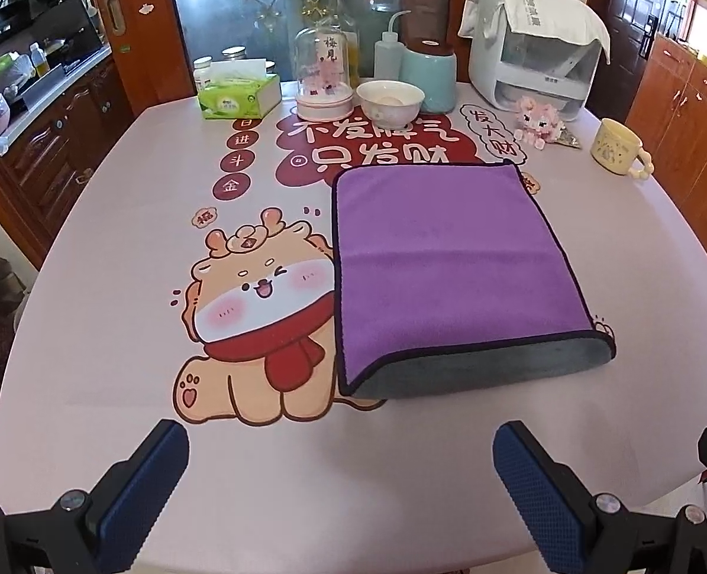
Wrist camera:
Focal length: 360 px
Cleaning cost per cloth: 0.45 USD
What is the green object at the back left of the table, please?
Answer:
A tissue box
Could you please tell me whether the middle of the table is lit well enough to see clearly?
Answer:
Yes, the middle of the table is evenly and brightly lit.
which is nearer, the yellow mug at (617, 148) or the purple towel at (448, 262)
Answer:
purple towel
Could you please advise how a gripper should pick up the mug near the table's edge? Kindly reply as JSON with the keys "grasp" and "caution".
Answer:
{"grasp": "Hold it gently by the handle or around the body", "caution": "Keep it upright in case it holds liquid, and avoid knocking it off the edge"}
From the viewpoint of this shot, is the tissue box at (238, 95) under 110 cm away?
Answer:
yes
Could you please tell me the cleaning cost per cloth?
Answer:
0.45 USD
